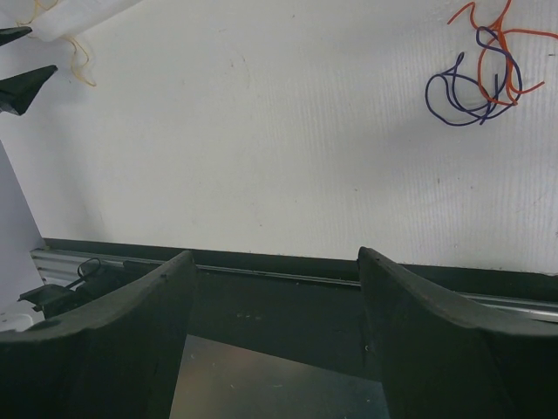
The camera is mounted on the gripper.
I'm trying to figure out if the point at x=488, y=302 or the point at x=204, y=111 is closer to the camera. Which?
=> point at x=488, y=302
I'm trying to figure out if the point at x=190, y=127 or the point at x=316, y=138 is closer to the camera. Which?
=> point at x=316, y=138
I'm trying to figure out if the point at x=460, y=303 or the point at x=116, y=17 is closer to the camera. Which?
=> point at x=460, y=303
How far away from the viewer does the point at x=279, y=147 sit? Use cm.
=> 38.0
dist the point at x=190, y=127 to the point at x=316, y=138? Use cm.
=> 17.2
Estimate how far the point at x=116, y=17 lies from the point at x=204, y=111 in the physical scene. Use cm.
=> 16.9
